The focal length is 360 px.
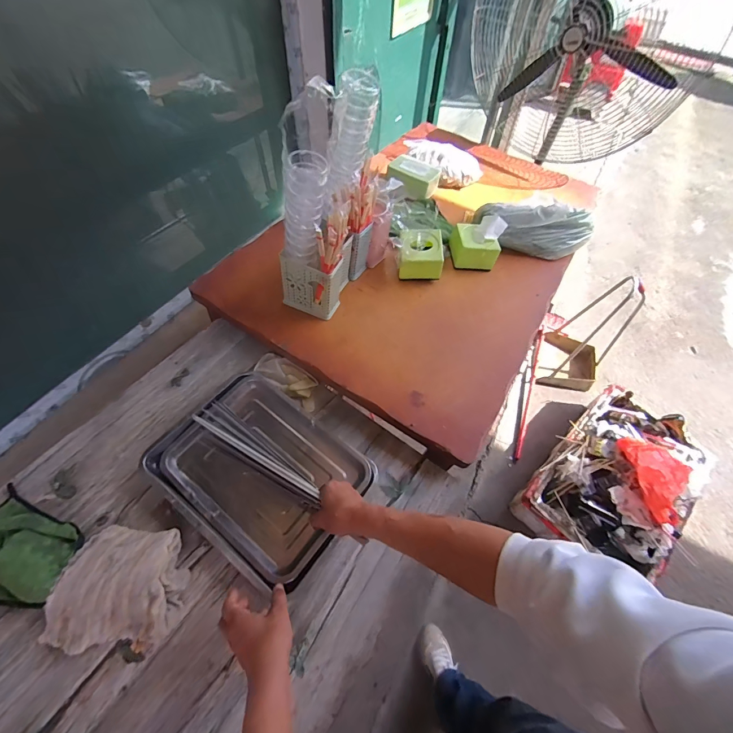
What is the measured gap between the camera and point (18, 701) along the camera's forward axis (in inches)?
19.73

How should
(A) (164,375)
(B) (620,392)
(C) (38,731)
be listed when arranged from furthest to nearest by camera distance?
(B) (620,392) → (A) (164,375) → (C) (38,731)

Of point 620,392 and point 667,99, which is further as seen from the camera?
point 620,392

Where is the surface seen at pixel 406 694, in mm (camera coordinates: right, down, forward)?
(117, 964, 1048)

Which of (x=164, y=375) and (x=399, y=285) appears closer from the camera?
(x=164, y=375)

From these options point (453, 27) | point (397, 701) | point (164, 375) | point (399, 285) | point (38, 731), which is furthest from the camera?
point (453, 27)

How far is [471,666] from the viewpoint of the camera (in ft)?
3.630

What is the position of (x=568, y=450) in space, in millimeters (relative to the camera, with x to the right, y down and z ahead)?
(762, 316, 1345)

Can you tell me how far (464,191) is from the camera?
1.233m

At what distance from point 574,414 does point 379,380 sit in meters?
1.237

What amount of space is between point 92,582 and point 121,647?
107 millimetres

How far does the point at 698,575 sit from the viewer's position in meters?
1.223

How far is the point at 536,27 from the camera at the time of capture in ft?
5.077

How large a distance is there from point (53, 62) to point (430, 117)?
64.00 inches

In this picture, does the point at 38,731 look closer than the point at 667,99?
Yes

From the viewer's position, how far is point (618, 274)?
2.113m

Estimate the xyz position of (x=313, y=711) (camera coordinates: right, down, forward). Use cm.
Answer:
(-7.8, 50.5, 52.3)

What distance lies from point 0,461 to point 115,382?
30.8cm

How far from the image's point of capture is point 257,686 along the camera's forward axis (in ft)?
1.317

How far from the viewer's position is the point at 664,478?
116.2 cm

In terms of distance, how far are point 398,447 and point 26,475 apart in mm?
699

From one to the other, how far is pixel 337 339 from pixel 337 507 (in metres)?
0.392

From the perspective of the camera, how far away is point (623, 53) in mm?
1069
